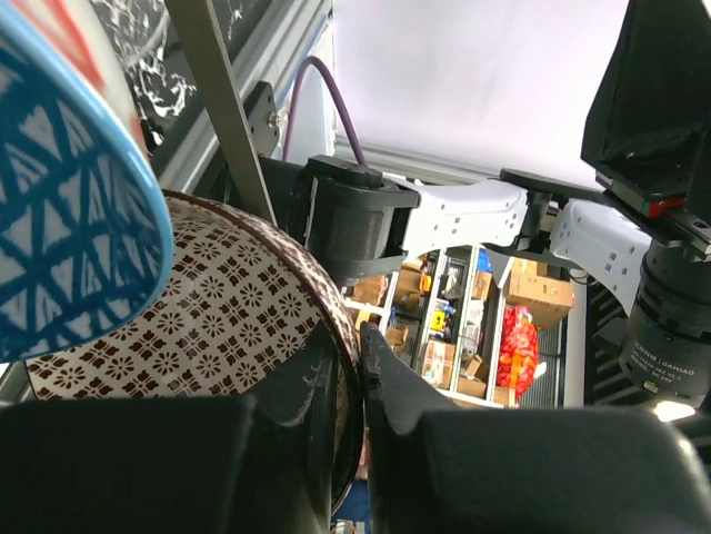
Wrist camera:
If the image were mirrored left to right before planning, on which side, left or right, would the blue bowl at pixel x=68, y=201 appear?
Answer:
right
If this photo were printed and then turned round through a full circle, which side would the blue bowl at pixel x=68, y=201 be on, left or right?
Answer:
left
